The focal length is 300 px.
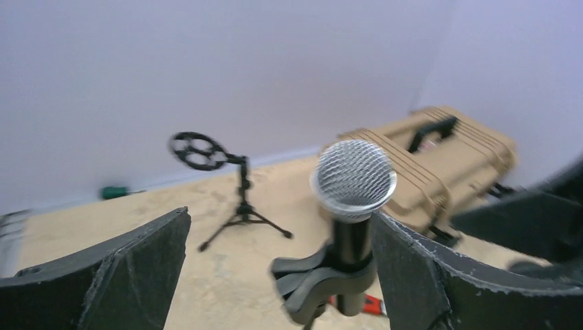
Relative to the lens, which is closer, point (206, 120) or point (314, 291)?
point (314, 291)

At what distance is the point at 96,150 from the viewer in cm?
64.4

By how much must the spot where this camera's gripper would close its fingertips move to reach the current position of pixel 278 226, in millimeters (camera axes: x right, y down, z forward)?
(-32, 107, 511)

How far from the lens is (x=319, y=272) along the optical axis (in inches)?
9.20

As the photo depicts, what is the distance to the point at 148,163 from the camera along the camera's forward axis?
71.7 cm

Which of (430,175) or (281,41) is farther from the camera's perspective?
(281,41)

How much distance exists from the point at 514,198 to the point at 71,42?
0.670 meters

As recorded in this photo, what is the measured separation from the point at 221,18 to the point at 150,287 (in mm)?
598

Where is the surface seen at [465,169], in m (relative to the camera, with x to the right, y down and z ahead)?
(0.333, 0.004, 0.578)

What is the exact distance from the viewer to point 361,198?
0.198 metres

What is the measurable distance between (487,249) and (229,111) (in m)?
0.713

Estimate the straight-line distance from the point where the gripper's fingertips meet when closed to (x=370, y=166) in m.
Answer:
0.081

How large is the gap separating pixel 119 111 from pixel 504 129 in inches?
38.12

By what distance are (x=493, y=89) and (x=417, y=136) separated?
0.409m

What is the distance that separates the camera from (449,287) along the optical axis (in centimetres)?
7.2

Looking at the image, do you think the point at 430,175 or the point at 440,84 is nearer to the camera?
the point at 430,175

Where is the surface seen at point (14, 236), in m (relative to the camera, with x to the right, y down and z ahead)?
(-0.582, 0.142, 0.605)

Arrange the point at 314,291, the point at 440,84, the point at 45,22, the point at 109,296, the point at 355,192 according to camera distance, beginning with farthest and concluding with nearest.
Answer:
the point at 440,84 > the point at 45,22 > the point at 314,291 > the point at 355,192 > the point at 109,296

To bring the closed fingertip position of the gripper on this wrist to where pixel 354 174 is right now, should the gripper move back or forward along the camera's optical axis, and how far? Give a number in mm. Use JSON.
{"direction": "forward", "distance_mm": 52}

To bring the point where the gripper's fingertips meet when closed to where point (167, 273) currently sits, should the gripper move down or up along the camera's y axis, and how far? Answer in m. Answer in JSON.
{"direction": "down", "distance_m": 0.018}

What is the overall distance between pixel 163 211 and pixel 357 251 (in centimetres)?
58.4

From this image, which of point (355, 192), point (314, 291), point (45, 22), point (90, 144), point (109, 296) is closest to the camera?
point (109, 296)

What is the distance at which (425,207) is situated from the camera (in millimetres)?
509

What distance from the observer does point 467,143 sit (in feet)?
2.122

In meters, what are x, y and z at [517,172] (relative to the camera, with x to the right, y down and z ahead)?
(0.609, 0.013, 0.805)

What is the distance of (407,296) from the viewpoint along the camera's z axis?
98 mm

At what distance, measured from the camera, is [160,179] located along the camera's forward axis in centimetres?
75.8
